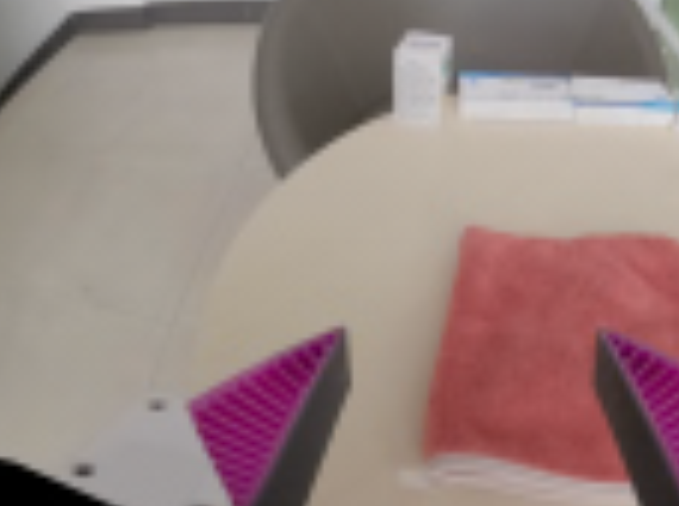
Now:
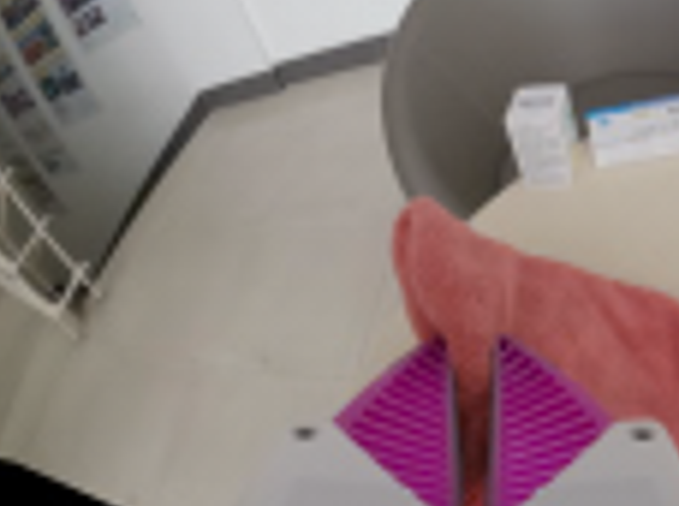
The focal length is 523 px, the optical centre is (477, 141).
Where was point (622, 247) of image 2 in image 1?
[476, 181]
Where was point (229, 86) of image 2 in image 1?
[100, 13]
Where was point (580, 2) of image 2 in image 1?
[461, 1]
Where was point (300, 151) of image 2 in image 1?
[152, 92]
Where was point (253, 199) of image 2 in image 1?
[98, 128]
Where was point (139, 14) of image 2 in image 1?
out of view
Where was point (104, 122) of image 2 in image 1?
out of view
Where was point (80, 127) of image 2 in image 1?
out of view
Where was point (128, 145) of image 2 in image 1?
out of view
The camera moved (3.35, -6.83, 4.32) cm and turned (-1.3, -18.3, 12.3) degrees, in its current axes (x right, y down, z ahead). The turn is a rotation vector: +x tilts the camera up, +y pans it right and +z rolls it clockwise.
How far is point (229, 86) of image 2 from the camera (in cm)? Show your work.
In image 1: (100, 13)
Lens distortion: too large to triangulate
Estimated depth ≈ 273.5 cm
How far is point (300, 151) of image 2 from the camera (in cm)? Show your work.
In image 1: (152, 92)
Lens distortion: too large to triangulate
Estimated depth ≈ 212.5 cm
